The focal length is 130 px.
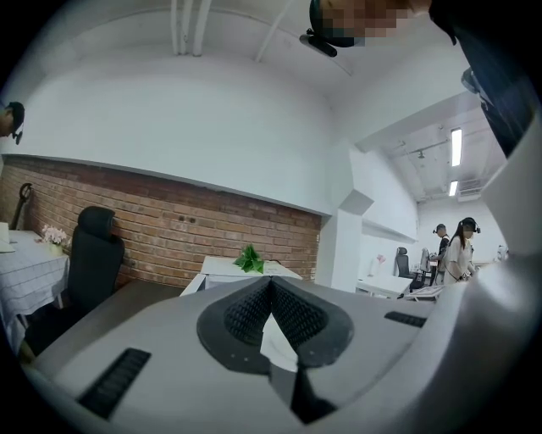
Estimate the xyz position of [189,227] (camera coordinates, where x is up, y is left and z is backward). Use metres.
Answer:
(-0.074, 0.515, -0.727)

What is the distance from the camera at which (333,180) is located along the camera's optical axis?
1124 millimetres

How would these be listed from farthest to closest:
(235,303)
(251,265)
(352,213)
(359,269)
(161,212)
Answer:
(359,269), (352,213), (161,212), (251,265), (235,303)

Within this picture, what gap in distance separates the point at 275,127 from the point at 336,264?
1.245 metres

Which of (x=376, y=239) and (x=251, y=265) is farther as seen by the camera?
(x=376, y=239)

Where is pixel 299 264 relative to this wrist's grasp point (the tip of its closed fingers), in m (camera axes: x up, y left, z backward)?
(-0.362, -0.239, -0.937)

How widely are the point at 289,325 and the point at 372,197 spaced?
142.3 centimetres

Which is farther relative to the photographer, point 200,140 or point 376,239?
point 376,239

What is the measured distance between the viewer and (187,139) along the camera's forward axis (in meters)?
0.637

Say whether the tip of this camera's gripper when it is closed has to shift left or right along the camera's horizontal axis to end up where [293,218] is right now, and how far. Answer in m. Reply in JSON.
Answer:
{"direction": "right", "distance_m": 0.184}

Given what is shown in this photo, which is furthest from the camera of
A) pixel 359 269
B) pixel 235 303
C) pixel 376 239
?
pixel 376 239

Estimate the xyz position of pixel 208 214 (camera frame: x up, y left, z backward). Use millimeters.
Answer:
(12, 406, -789)

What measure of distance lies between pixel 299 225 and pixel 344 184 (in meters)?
0.539

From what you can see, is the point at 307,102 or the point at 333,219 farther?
the point at 307,102

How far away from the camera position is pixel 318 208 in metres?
1.014

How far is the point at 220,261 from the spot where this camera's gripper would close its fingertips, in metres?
0.589

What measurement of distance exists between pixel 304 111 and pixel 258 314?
1611mm

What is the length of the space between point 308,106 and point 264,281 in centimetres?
174.2

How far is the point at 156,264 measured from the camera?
60.8 centimetres

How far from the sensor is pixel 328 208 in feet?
3.508

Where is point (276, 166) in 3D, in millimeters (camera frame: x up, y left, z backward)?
(355, -42, -883)

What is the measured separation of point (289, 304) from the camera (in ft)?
0.262

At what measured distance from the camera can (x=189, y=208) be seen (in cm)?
73.8

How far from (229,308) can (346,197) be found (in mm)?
1155

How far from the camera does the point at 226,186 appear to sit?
0.722 m

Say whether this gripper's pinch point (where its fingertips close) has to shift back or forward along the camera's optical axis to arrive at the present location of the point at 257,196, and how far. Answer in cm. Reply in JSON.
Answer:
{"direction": "forward", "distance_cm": 71.2}

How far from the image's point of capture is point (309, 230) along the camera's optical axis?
112.9 centimetres
